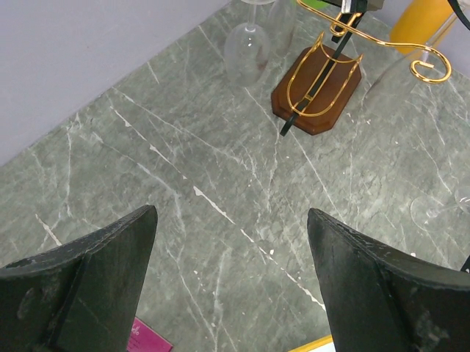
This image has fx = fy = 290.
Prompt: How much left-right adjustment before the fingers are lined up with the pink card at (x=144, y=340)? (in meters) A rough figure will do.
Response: 0.13 m left

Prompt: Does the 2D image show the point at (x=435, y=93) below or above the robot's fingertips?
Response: above

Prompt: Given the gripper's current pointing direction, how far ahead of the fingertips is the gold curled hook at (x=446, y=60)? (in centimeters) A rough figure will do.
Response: approximately 21 cm

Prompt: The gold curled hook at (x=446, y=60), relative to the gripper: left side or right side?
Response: right

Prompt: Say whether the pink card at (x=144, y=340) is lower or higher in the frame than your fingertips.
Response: lower

